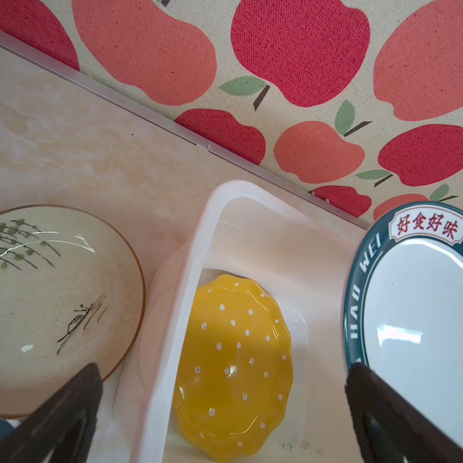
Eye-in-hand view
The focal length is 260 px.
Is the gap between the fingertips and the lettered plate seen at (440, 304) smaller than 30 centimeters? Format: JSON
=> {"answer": true}
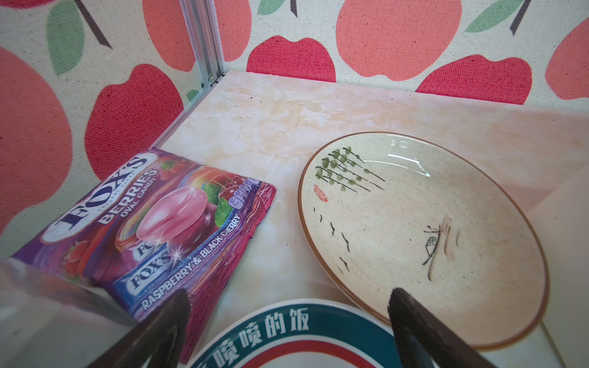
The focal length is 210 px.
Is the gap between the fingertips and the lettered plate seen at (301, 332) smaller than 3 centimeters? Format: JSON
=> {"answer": false}
